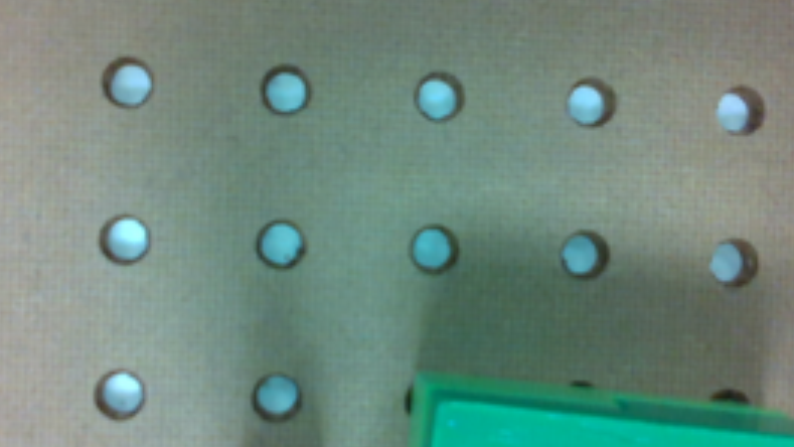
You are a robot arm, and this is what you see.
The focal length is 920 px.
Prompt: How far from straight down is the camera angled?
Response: 4°

